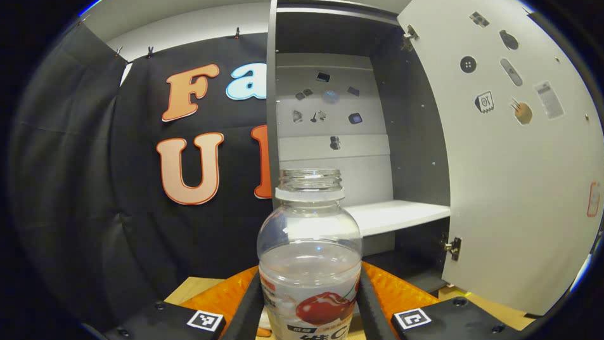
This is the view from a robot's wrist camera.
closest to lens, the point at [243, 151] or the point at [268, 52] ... the point at [268, 52]
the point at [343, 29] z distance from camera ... 18.5 inches
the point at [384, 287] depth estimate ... 3.7 inches
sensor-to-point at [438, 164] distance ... 15.4 inches
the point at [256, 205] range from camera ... 29.0 inches
